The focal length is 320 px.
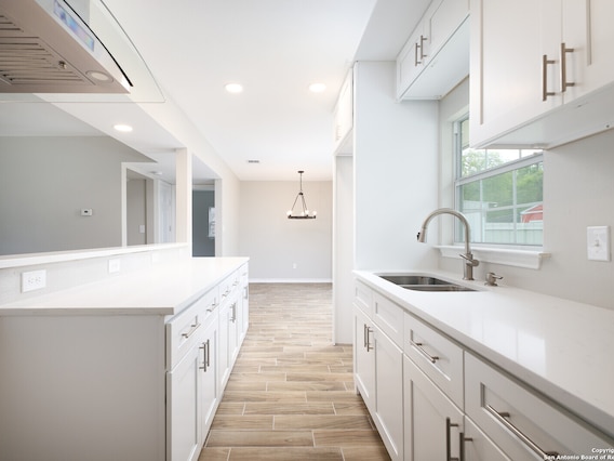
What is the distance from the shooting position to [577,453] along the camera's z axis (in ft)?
1.90

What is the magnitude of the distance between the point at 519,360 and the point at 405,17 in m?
1.92

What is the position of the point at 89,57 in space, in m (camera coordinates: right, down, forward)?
(-0.79, -0.63, 1.12)

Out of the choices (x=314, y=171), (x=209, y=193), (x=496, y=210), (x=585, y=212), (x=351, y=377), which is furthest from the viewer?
(x=209, y=193)

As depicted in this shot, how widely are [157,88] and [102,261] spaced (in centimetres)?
114

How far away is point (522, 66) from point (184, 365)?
5.51ft

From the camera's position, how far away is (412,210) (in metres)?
2.32

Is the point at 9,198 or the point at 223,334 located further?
the point at 9,198

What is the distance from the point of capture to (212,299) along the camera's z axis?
1.93 meters

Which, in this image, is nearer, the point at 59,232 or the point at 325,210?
the point at 59,232

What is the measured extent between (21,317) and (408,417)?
156 centimetres

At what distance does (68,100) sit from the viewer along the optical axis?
2.09 meters

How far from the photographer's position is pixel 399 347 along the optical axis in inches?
56.3

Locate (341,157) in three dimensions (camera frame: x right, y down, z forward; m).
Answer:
(0.35, -0.77, 3.37)

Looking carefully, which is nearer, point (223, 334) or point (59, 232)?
point (223, 334)

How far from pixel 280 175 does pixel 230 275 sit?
492 centimetres

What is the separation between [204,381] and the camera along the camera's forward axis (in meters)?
1.69

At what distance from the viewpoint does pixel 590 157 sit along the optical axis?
3.93 ft

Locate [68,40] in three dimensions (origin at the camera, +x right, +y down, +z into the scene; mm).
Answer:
(-790, -628, 1016)

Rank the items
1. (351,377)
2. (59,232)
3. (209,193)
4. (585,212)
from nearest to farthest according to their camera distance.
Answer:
(585,212), (351,377), (59,232), (209,193)

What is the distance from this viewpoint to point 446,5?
1589 mm

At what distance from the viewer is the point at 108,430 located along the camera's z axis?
113 centimetres

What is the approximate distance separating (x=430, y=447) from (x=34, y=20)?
1839 millimetres
